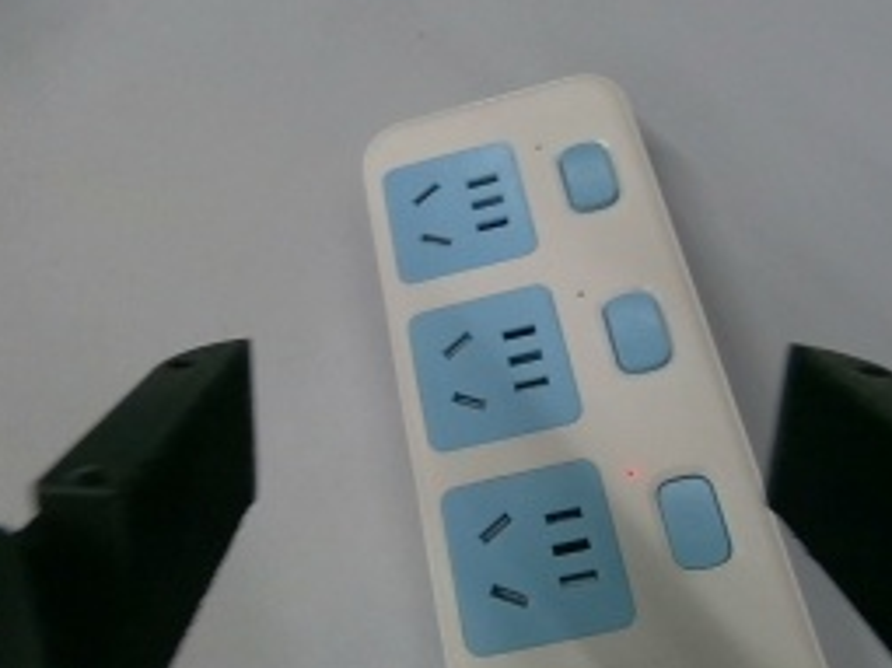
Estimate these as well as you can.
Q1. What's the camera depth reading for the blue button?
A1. approximately 167 millimeters

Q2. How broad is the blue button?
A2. approximately 13 millimeters

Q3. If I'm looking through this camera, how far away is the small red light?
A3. approximately 156 millimeters

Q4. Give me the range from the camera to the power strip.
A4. approximately 161 millimeters

